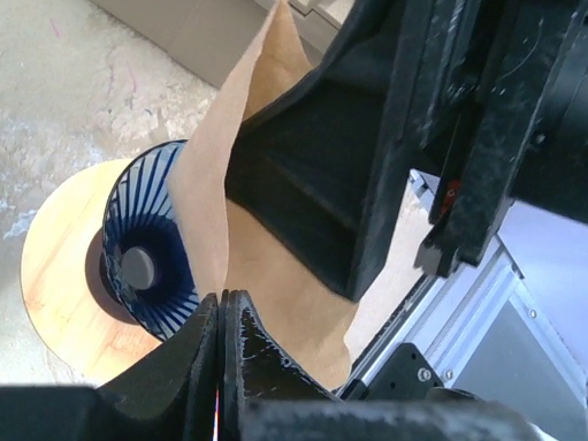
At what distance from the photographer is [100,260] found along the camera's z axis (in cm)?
24.6

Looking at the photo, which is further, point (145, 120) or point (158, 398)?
point (145, 120)

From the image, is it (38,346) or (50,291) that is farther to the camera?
(38,346)

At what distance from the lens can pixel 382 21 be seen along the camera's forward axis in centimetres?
13.0

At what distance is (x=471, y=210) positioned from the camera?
5.09 inches

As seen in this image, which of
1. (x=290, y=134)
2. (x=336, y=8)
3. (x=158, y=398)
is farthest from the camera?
(x=336, y=8)

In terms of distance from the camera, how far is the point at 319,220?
0.152m

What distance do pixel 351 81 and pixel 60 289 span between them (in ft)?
0.582

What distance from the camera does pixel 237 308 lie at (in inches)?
4.82

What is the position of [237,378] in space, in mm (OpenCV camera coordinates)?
(-9, 26, 81)

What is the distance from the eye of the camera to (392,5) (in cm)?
12.7

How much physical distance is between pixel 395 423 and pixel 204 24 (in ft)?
1.294

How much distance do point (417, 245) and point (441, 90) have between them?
0.459 m

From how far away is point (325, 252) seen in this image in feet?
0.502

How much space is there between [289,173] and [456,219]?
50mm

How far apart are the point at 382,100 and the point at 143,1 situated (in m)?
0.317

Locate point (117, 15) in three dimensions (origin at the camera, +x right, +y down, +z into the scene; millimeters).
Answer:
(-152, -176, 412)

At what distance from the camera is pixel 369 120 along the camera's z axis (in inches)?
5.51

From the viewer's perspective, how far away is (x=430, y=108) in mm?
122

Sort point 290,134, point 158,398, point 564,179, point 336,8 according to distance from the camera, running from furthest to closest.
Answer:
point 336,8 → point 290,134 → point 564,179 → point 158,398

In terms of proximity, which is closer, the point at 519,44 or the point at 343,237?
the point at 519,44

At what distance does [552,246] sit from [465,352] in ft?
0.519

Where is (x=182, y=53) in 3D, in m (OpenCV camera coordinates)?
(-0.099, -0.147, 0.428)
